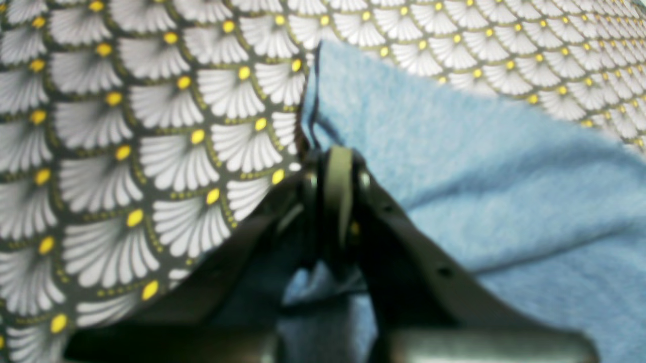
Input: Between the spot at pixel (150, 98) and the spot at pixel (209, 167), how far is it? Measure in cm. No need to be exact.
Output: Estimated: 4 cm.
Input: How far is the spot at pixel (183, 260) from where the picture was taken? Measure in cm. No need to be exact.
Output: 11 cm from the camera.
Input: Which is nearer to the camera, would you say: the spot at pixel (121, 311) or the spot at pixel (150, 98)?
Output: I'd say the spot at pixel (121, 311).
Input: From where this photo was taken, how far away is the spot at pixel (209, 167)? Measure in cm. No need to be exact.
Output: Estimated at 12 cm.
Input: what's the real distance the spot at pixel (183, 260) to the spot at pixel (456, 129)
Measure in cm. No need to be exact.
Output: About 14 cm.
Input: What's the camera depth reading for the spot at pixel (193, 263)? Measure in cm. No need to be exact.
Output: 11 cm, roughly.
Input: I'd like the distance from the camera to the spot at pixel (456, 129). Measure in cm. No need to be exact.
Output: Around 14 cm.
